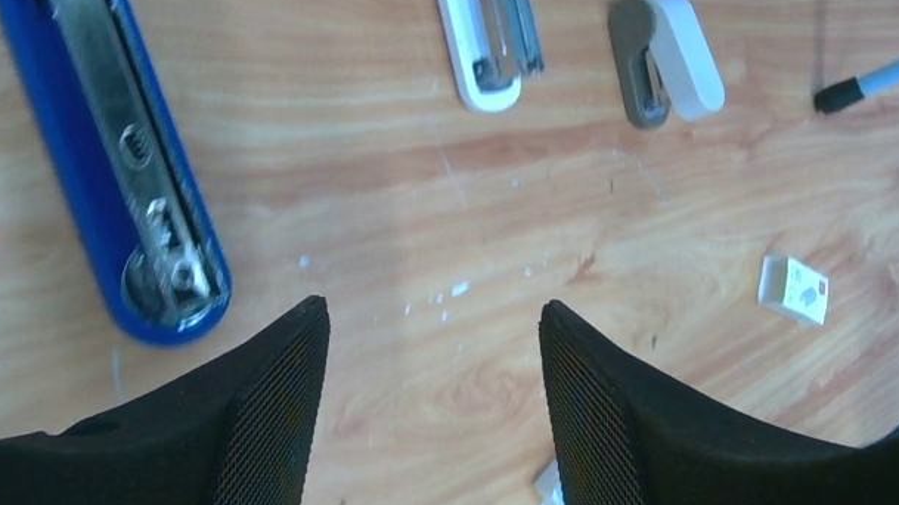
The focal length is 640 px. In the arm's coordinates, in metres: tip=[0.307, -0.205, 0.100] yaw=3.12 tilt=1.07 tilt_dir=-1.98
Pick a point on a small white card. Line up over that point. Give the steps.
Small white card: pixel (794, 288)
Where the gripper would land: (289, 298)
Gap right in the image ≈ 0.321 m
Gap up in the image ≈ 0.006 m
Image right, in the arm's axes = (cos(yaw), sin(yaw)) = (cos(3.12), sin(3.12)) = (-1.000, 0.022)
Image up, in the arm's axes = (-sin(yaw), cos(yaw)) = (-0.022, -1.000)
Move = gap right × image right + gap up × image up = 0.321 × (-1.000, 0.022) + 0.006 × (-0.022, -1.000) = (-0.321, 0.001) m
Goal = tip + move = (0.307, -0.205) + (-0.321, 0.001) = (-0.014, -0.204) m
Distance to move = √((-0.321)² + 0.001²) = 0.321 m
Lined up already (within 0.02 m)? 0.321 ≥ 0.02, so no
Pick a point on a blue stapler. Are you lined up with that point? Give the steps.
Blue stapler: pixel (90, 81)
Where the gripper would land: (289, 298)
Gap right in the image ≈ -0.069 m
Gap up in the image ≈ 0.058 m
Image right, in the arm's axes = (cos(yaw), sin(yaw)) = (cos(3.12), sin(3.12)) = (-1.000, 0.022)
Image up, in the arm's axes = (-sin(yaw), cos(yaw)) = (-0.022, -1.000)
Move = gap right × image right + gap up × image up = -0.069 × (-1.000, 0.022) + 0.058 × (-0.022, -1.000) = (0.068, -0.060) m
Goal = tip + move = (0.307, -0.205) + (0.068, -0.060) = (0.375, -0.265) m
Distance to move = √(0.068² + (-0.060)²) = 0.091 m
Lined up (within 0.02 m)? 0.091 ≥ 0.02, so no
